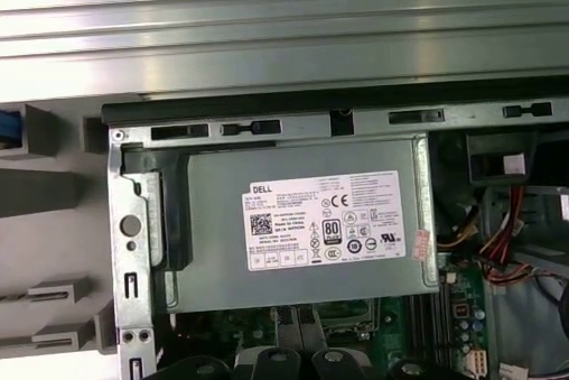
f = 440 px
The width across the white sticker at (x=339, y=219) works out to 4.2 cm.
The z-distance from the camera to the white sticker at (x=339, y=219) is 21.6 cm.
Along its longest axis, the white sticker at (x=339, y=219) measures 7.7 cm.
